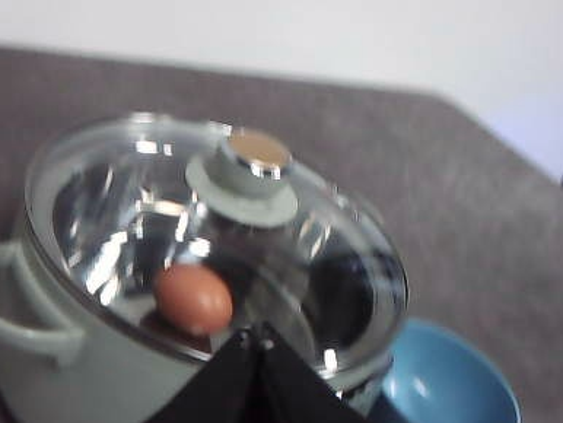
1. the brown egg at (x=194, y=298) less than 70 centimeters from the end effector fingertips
yep
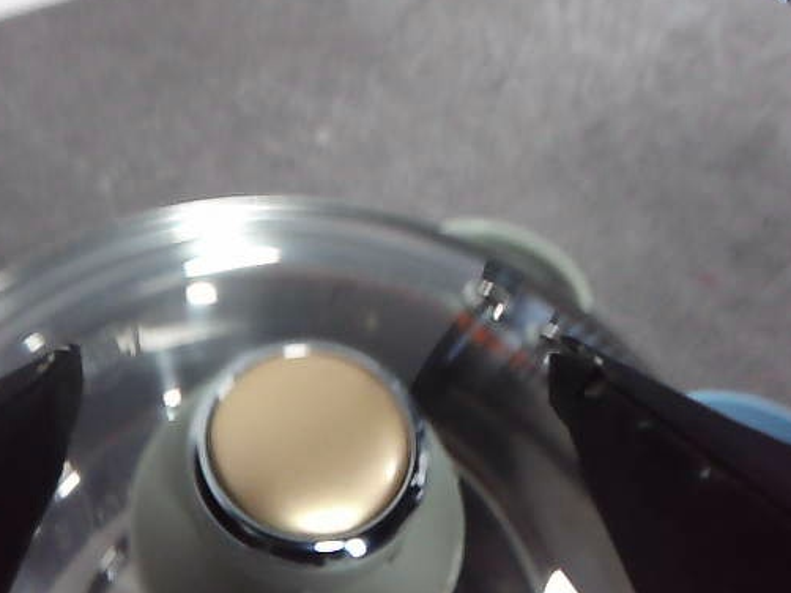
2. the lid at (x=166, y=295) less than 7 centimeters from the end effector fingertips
nope
